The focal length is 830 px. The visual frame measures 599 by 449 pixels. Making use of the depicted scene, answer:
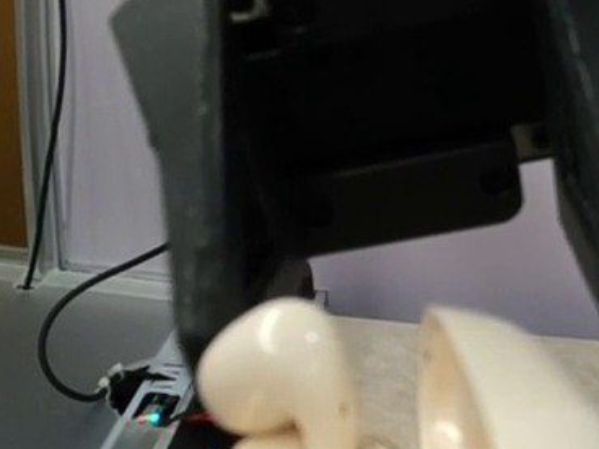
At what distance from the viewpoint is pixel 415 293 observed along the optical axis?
82.8 centimetres

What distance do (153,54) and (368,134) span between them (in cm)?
5.2

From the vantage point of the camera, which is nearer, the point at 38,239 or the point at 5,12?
the point at 38,239

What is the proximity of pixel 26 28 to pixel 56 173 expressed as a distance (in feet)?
0.496

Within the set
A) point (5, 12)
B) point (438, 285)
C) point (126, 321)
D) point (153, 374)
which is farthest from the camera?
point (5, 12)

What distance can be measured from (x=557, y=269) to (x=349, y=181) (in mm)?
665

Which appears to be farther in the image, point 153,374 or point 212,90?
point 153,374

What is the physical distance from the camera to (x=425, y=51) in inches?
6.35

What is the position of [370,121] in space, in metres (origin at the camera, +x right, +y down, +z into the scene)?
(0.015, -0.022, 0.172)

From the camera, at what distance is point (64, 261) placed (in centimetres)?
86.2

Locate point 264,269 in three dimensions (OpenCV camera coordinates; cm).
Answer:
(-0.6, 0.8, 14.3)

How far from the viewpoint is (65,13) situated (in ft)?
2.527

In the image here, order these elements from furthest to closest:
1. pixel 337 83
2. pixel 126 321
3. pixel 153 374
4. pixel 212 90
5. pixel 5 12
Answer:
1. pixel 5 12
2. pixel 126 321
3. pixel 153 374
4. pixel 337 83
5. pixel 212 90

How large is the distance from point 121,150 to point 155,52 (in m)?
0.700

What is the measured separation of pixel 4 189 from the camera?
3.787 feet

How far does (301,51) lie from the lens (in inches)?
6.33

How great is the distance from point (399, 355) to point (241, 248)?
626 mm

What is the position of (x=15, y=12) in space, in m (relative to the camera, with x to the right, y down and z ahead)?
(-0.275, -0.205, 0.766)

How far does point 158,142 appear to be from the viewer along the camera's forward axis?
0.424 ft

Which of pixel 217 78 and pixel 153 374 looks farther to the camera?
pixel 153 374

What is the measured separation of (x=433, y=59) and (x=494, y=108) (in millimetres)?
18

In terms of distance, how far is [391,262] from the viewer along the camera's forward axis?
819 mm

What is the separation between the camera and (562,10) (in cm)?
11.8
